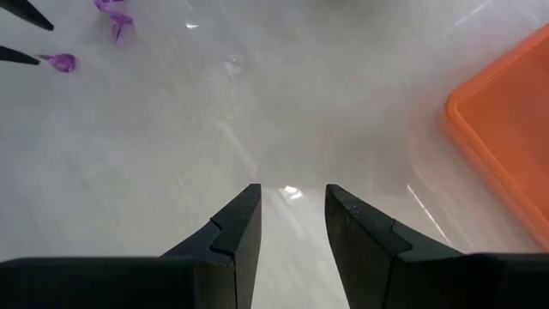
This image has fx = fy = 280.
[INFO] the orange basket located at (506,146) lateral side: right
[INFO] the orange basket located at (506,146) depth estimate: 17 cm
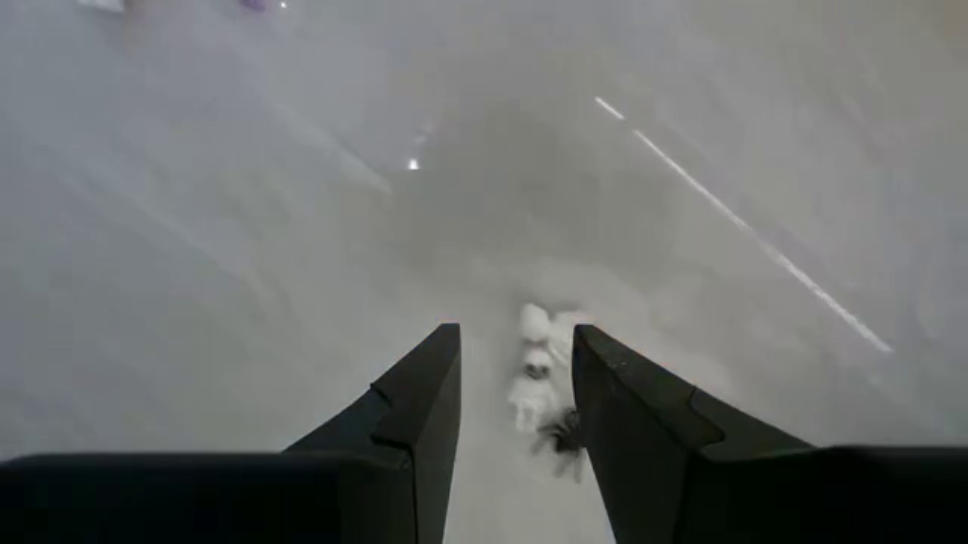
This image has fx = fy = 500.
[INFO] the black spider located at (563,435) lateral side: right
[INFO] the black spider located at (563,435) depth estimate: 20 cm
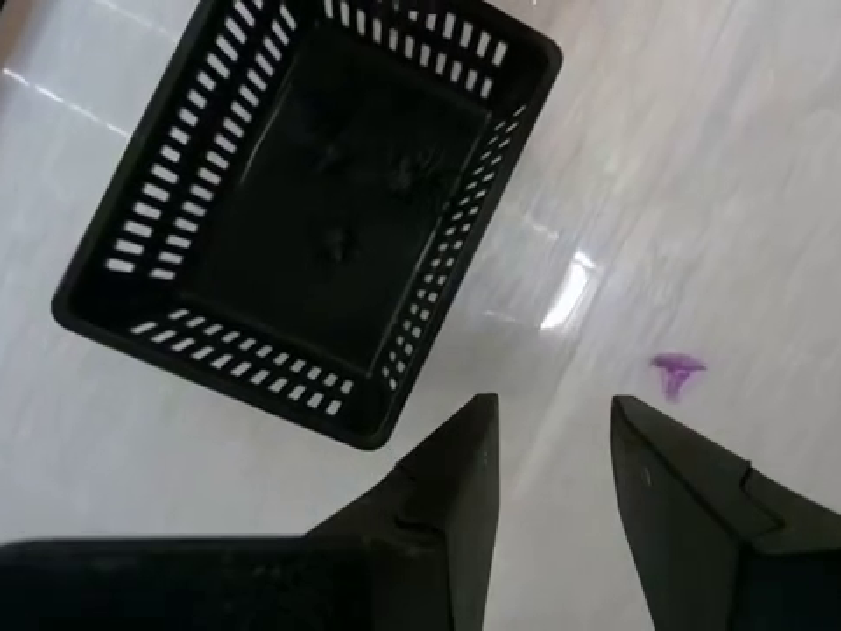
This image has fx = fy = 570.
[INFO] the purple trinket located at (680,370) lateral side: right
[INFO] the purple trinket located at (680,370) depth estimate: 26 cm
